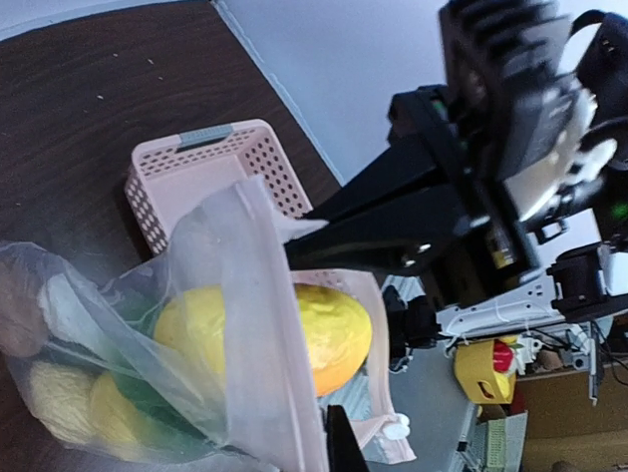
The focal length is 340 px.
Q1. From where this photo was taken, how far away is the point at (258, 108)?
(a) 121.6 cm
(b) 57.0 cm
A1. b

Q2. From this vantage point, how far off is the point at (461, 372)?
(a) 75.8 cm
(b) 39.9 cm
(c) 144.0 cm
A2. a

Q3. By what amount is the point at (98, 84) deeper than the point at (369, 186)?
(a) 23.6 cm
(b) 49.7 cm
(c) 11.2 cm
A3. a

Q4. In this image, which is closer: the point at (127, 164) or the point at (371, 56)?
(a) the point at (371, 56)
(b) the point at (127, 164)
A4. b

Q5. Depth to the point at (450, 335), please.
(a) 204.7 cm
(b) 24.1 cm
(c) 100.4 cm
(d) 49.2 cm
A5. d

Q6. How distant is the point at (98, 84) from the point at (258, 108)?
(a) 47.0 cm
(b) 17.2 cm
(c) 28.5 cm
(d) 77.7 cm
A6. c

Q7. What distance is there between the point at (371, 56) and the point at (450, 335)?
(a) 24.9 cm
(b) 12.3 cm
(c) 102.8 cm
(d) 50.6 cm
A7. d

